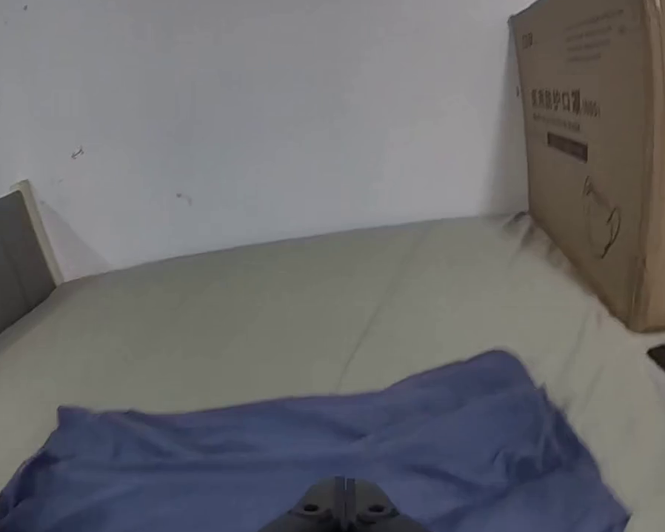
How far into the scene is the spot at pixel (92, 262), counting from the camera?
128 centimetres
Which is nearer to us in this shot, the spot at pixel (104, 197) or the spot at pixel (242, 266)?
The spot at pixel (242, 266)
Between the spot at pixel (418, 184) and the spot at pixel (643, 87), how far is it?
69 centimetres
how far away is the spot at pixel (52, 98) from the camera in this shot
108 centimetres
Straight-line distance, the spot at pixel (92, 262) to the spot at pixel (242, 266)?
66 centimetres
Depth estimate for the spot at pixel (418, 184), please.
106 centimetres
